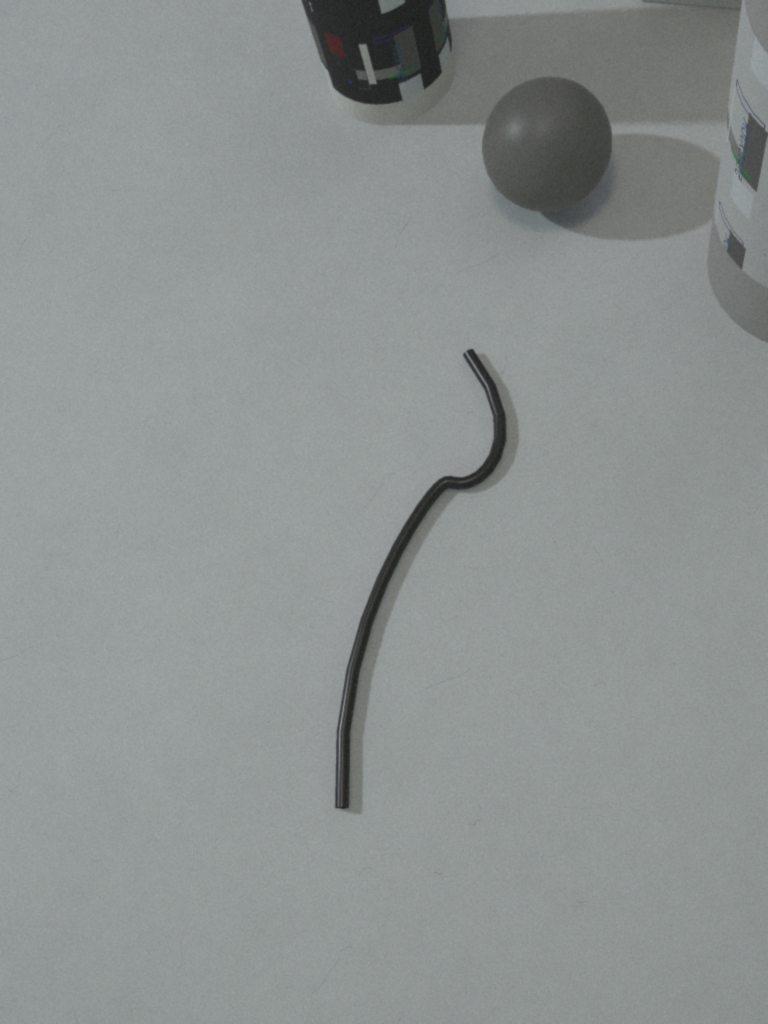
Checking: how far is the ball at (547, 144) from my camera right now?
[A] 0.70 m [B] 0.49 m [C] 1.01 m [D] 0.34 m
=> B
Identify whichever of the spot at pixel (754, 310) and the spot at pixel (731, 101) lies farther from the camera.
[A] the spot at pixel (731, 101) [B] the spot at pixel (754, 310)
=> B
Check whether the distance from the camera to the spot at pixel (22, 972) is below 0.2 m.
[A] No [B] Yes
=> A
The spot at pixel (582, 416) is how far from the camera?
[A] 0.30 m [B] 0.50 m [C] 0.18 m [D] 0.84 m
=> B
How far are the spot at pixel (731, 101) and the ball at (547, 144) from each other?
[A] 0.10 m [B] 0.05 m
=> A
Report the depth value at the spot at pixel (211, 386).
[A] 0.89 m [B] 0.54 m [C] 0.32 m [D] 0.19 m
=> B
